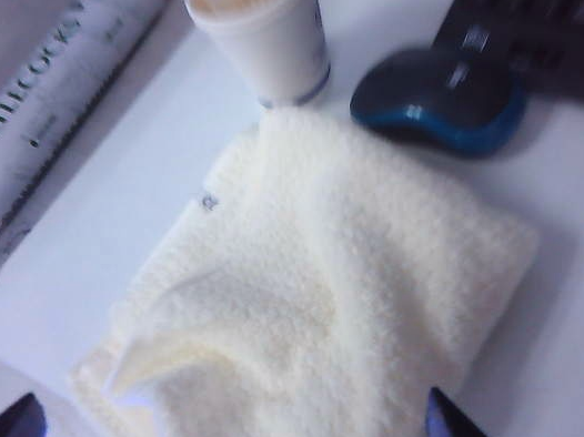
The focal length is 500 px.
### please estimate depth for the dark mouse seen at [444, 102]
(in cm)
26.7 centimeters

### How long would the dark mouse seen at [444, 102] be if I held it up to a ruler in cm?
9.0 centimeters

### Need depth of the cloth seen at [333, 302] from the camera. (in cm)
22.0 centimeters

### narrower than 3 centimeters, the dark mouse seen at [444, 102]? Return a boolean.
false

